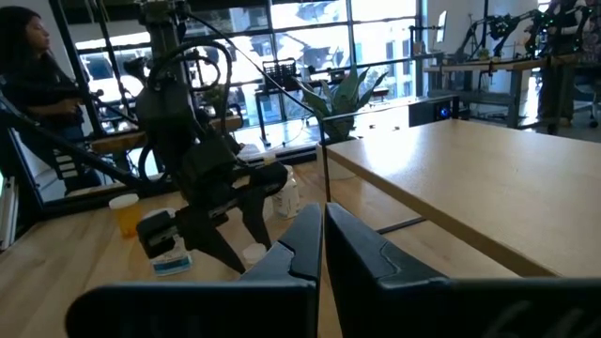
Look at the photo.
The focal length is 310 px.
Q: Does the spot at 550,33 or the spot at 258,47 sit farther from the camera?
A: The spot at 258,47
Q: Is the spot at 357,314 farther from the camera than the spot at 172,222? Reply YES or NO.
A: NO
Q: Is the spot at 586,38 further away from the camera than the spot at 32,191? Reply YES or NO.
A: YES
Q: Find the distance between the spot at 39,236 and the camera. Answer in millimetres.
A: 583 mm
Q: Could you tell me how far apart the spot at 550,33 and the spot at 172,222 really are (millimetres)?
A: 3281 mm
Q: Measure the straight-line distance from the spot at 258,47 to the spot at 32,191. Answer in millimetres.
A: 3051 mm
